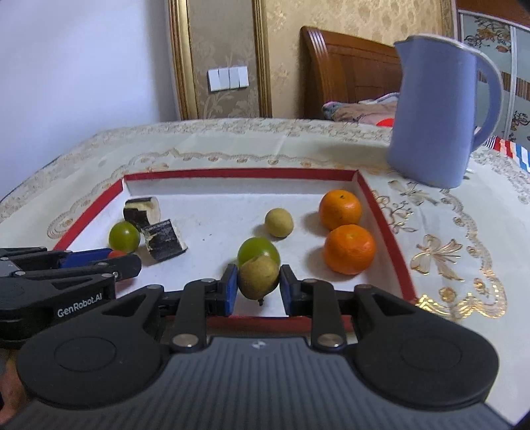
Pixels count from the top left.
In Hebrew reading order, which of the yellow-brown round fruit @ (278, 220) or the tall blue kettle @ (435, 138) would be read last?
Options: the tall blue kettle | the yellow-brown round fruit
the yellow-brown round fruit
Sliding the camera sideways to centre the tall blue kettle @ (435, 138), which way should it move, right or left?
Options: right | left
right
